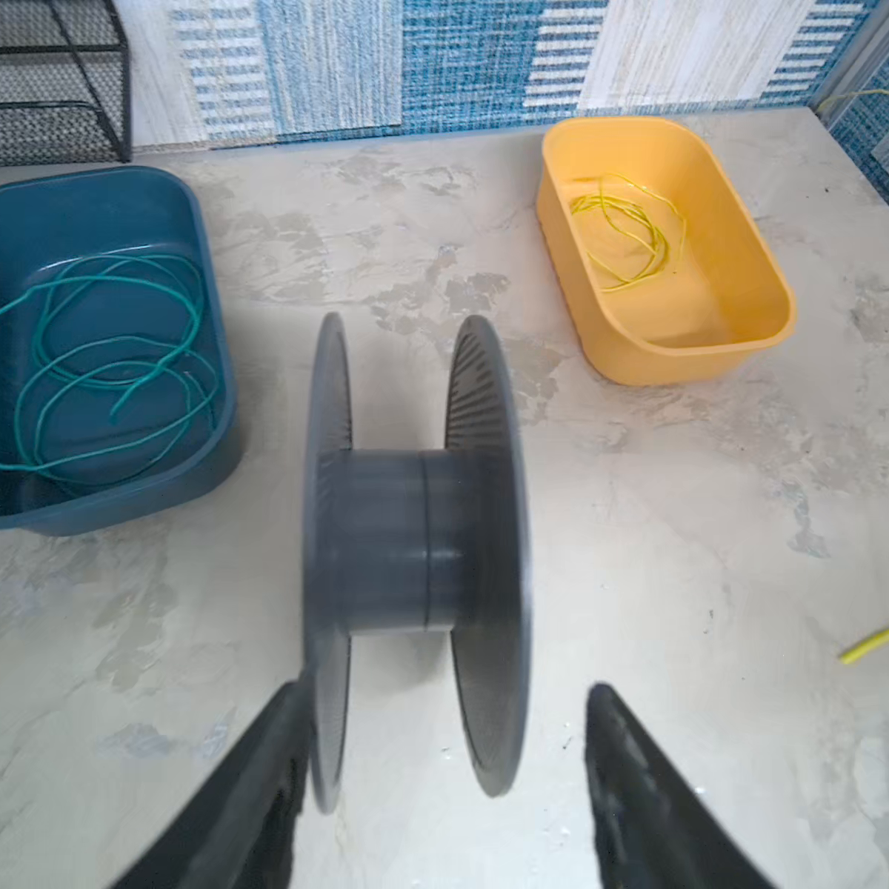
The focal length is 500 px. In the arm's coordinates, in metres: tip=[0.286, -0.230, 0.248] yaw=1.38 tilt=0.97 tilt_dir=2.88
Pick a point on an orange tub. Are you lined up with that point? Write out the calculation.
Orange tub: at (687, 361)
Going straight down, the gripper lands at: (399, 722)
Error right in the picture: about 0.202 m
Error up in the picture: about 0.216 m
Picture right, in the arm's axes = (cos(yaw), sin(yaw)) = (cos(1.38), sin(1.38)) = (0.190, 0.982)
Picture up, in the arm's axes = (-sin(yaw), cos(yaw)) = (-0.982, 0.190)
Move = error right * picture right + error up * picture up = 0.202 * (0.190, 0.982) + 0.216 * (-0.982, 0.190) = (-0.174, 0.239) m
Target = tip + move = (0.286, -0.230) + (-0.174, 0.239) = (0.112, 0.009) m
Distance to move = sqrt((-0.174)^2 + 0.239^2) = 0.296 m
Lined up (within 0.02 m)? 0.296 >= 0.02, so no
